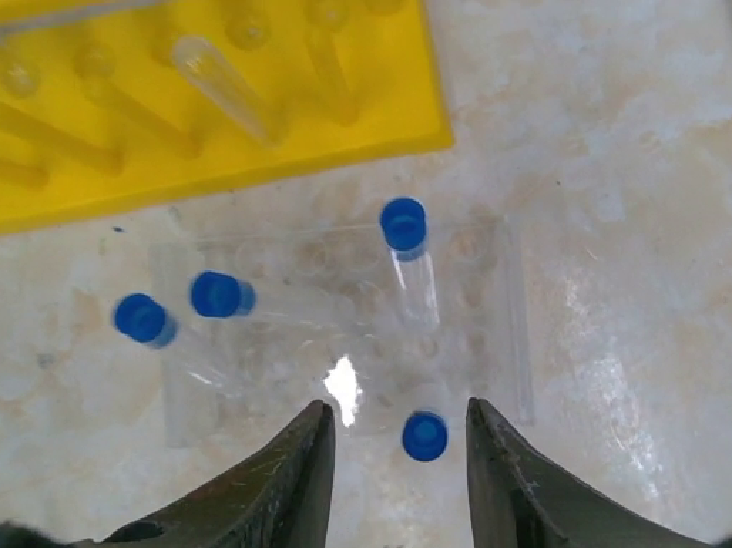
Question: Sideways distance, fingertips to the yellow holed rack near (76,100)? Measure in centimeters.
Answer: From here, 13.2 centimeters to the left.

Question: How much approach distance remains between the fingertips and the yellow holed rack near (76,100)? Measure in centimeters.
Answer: 14.7 centimeters.

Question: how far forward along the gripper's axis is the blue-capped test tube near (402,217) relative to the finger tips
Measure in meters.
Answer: The blue-capped test tube near (402,217) is 0.049 meters ahead.

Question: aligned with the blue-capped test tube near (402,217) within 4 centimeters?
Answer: yep

